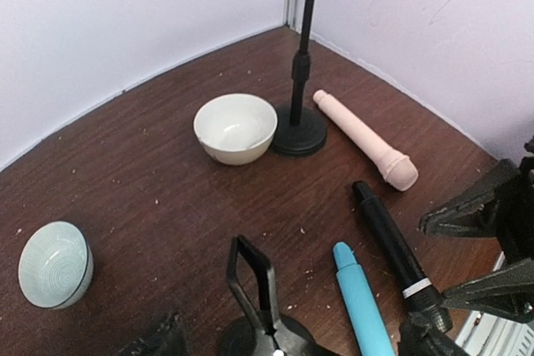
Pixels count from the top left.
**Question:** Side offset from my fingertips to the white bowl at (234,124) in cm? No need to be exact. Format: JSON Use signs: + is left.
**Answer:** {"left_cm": 9}

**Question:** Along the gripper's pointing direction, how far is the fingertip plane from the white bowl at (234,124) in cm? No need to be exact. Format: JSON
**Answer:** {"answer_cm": 38}

